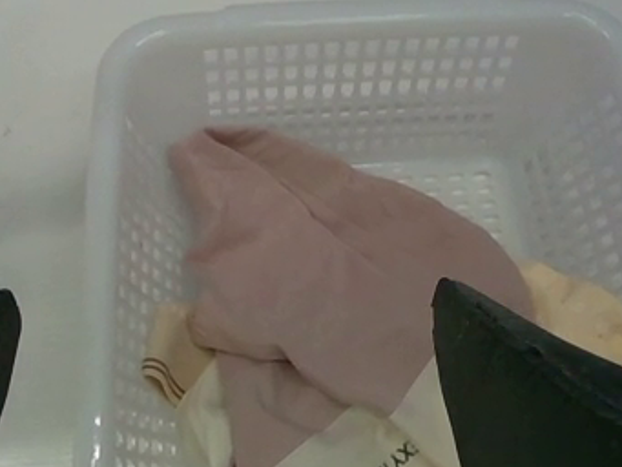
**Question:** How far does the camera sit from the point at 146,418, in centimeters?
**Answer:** 31.0 cm

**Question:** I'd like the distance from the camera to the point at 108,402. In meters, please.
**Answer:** 0.277 m

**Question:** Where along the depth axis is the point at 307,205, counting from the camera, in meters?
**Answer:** 0.397 m

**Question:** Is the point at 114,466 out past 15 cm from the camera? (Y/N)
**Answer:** Y

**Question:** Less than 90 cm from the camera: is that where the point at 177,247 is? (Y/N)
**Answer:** Y

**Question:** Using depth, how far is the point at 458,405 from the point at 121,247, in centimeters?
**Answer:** 20.7 cm

